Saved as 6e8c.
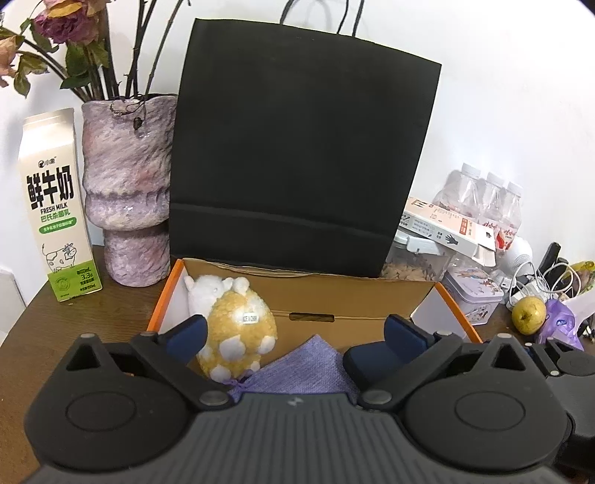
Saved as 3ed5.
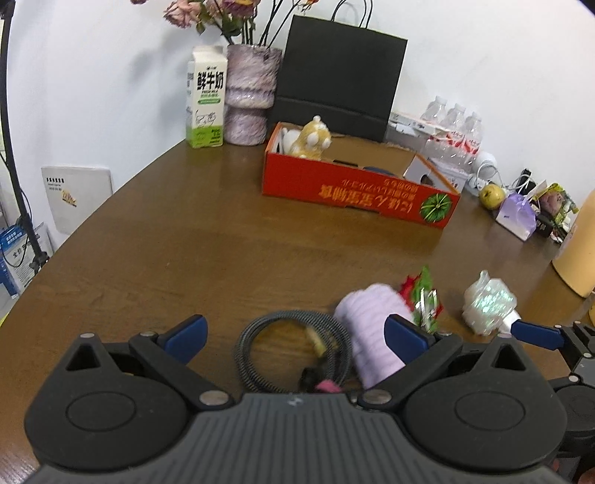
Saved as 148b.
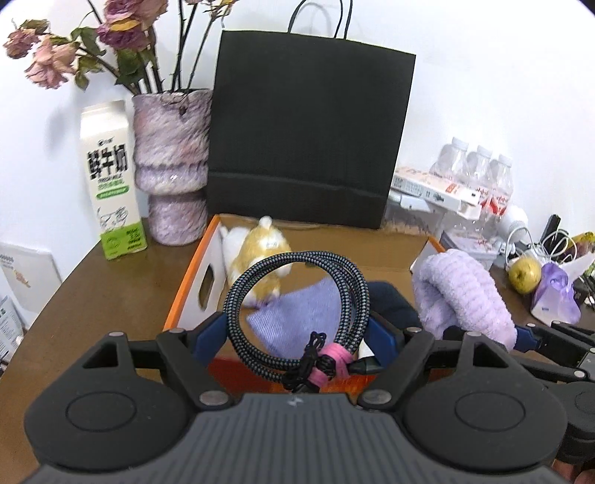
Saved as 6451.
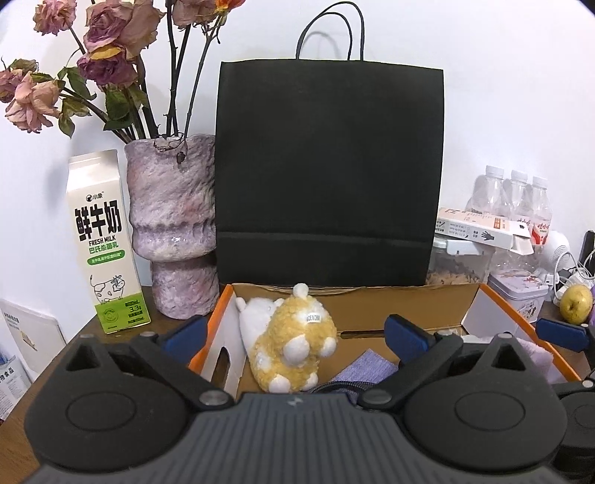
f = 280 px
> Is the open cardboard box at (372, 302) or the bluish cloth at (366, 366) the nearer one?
In the depth comparison of the open cardboard box at (372, 302) and the bluish cloth at (366, 366), the closer one is the bluish cloth.
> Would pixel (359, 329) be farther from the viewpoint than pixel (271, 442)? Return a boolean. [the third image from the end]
True
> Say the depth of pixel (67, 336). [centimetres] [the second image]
The image puts pixel (67, 336) at a depth of 17.5 centimetres.
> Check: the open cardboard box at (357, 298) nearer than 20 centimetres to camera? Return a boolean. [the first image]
False
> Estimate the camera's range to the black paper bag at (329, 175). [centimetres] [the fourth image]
The distance between the lens and the black paper bag at (329, 175) is 28.5 centimetres.
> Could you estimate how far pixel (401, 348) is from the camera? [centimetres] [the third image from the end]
The camera depth at pixel (401, 348) is 11.7 centimetres.
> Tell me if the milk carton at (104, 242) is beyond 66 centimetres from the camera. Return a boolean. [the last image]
False
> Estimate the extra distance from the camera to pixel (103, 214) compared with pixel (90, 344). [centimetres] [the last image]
The distance from the camera to pixel (103, 214) exceeds that to pixel (90, 344) by 19.6 centimetres.
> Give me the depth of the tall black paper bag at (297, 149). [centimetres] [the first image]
In camera coordinates, the tall black paper bag at (297, 149) has a depth of 25.7 centimetres.
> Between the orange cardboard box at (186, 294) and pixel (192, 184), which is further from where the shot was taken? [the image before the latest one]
Looking at pixel (192, 184) and the orange cardboard box at (186, 294), the one further back is pixel (192, 184).
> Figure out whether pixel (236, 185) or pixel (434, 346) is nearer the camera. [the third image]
Looking at pixel (434, 346) and pixel (236, 185), the camera sits closer to pixel (434, 346).
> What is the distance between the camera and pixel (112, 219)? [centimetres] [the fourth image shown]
Pixel (112, 219) appears at a camera distance of 27.6 centimetres.
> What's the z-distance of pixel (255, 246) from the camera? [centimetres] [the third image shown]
Along the camera's viewing axis, pixel (255, 246) is 27.8 centimetres out.
